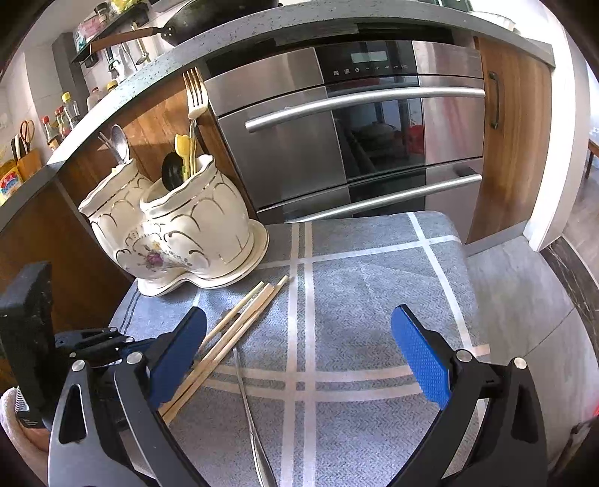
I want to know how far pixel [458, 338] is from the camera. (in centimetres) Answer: 12.8 cm.
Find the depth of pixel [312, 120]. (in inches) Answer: 14.8 in.
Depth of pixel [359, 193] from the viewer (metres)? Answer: 0.484 m.
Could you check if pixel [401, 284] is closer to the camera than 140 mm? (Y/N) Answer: N.
